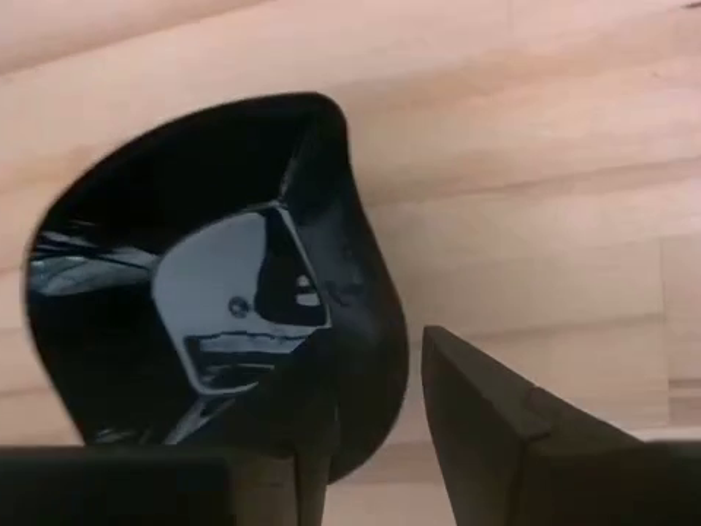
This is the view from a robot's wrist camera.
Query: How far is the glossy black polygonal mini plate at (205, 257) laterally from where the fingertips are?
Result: Left by 4.0cm
